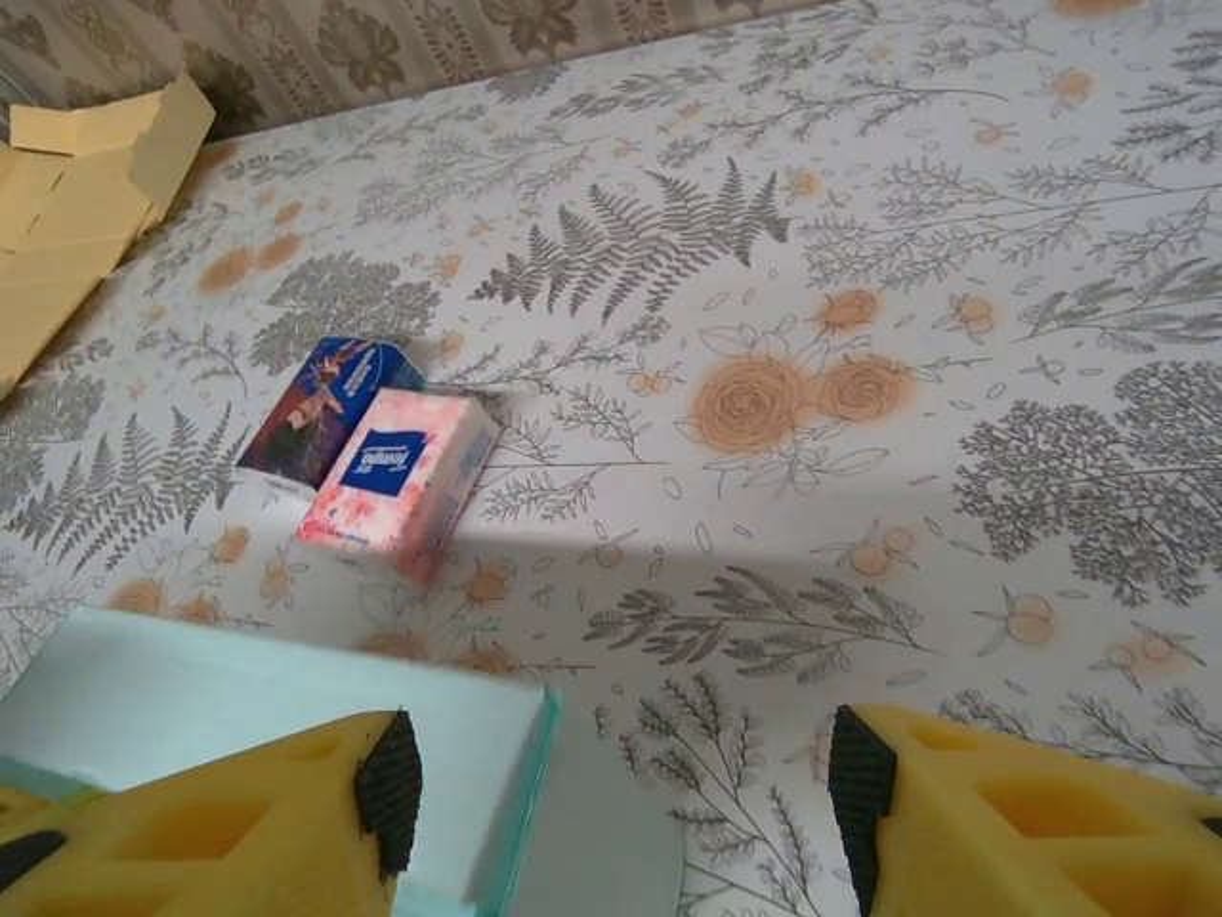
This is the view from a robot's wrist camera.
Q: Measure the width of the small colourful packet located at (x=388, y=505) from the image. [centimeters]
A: Looks like 5.5 centimeters.
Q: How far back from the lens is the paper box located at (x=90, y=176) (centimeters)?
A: Its depth is about 60.2 centimeters.
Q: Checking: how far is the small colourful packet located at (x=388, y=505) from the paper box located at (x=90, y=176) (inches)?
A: Around 21.0 inches, point to point.
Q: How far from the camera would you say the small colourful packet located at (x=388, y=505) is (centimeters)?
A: Around 27.8 centimeters.
